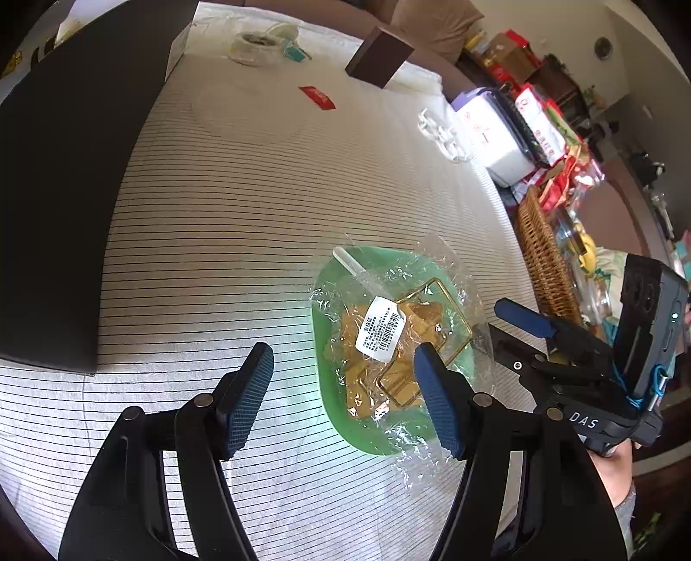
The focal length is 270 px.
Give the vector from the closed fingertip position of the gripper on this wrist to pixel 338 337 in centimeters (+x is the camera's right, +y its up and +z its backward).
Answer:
(-0.2, 0.4, -0.8)

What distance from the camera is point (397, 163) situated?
27.5 centimetres

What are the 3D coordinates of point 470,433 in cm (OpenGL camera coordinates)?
(3.7, -4.5, -6.2)

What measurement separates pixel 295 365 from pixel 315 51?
0.450 m

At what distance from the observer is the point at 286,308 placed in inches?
6.06

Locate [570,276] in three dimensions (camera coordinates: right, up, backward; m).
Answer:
(0.343, 0.003, -0.294)

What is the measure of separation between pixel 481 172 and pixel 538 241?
162 mm

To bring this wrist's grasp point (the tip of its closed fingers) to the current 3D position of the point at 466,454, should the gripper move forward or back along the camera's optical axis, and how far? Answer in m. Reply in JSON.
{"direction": "back", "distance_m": 0.072}

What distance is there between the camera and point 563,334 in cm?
16.2

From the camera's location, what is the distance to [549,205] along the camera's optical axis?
0.379m

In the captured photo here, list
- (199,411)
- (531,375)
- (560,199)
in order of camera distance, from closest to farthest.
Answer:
(199,411), (531,375), (560,199)

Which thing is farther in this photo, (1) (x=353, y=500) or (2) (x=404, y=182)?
(2) (x=404, y=182)

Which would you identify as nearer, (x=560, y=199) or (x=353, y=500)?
(x=353, y=500)

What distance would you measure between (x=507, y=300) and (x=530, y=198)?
273 millimetres

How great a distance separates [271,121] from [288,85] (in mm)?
86

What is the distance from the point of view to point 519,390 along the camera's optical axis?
0.249 m

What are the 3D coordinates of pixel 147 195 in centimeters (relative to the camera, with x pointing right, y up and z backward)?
(-12.4, 5.3, -12.9)

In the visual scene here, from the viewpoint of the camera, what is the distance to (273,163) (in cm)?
18.8

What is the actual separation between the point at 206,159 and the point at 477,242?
30.6 centimetres

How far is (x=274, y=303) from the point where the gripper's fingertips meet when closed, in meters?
0.049

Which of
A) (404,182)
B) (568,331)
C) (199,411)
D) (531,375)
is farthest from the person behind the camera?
(404,182)

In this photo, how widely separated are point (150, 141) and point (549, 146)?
604 millimetres

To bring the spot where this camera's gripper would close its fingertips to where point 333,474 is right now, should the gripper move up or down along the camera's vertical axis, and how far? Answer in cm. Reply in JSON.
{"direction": "down", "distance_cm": 8.1}

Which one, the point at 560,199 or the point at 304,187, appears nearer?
the point at 304,187

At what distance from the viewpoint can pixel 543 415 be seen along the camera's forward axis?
6.0 centimetres

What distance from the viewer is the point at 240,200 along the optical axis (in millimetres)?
163

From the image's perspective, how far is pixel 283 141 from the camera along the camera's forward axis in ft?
0.663
